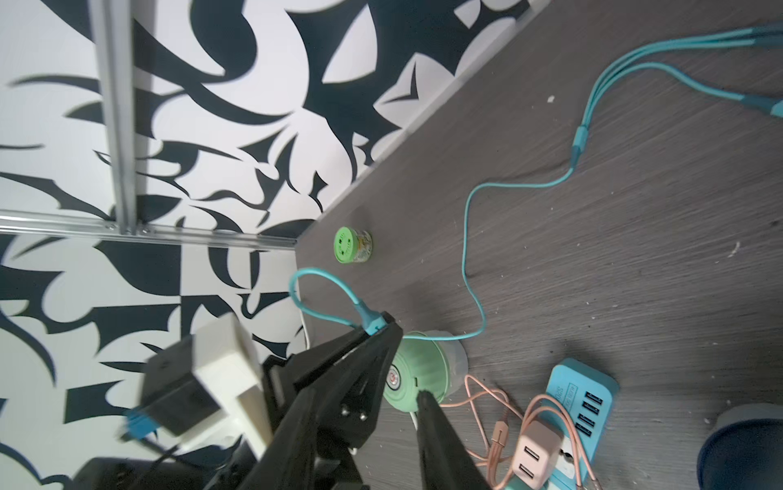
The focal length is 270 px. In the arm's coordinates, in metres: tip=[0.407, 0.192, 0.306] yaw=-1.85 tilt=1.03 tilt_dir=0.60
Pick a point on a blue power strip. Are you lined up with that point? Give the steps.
Blue power strip: at (583, 388)
Where the gripper would land, going straight down: (609, 326)
Gap right in the image ≈ -0.016 m
Gap up in the image ≈ -0.053 m
Image right, in the arm's axes = (cos(yaw), sin(yaw)) = (cos(-1.85), sin(-1.85)) = (-0.276, -0.961)
Image up, in the arm's axes = (-sin(yaw), cos(yaw)) = (0.961, -0.276)
Move = gap right · image right + gap up · image up = -0.016 · (-0.276, -0.961) + (-0.053) · (0.961, -0.276) = (-0.047, 0.030) m
Target = tip + move = (0.407, 0.192) + (-0.047, 0.030) = (0.360, 0.222) m
Distance to move = √((-0.047)² + 0.030²) = 0.056 m
Lined up (within 0.02 m)? 0.056 ≥ 0.02, so no
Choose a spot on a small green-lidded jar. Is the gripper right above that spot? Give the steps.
Small green-lidded jar: at (352, 240)
Where the gripper would land, going straight down: (609, 326)
Gap right in the image ≈ -0.359 m
Gap up in the image ≈ 0.109 m
Image right, in the arm's axes = (cos(yaw), sin(yaw)) = (cos(-1.85), sin(-1.85)) = (-0.276, -0.961)
Image up, in the arm's axes = (-sin(yaw), cos(yaw)) = (0.961, -0.276)
Move = gap right · image right + gap up · image up = -0.359 · (-0.276, -0.961) + 0.109 · (0.961, -0.276) = (0.204, 0.315) m
Target = tip + move = (0.407, 0.192) + (0.204, 0.315) = (0.611, 0.507) m
Distance to move = √(0.204² + 0.315²) = 0.375 m
Lined up (within 0.02 m)? 0.375 ≥ 0.02, so no
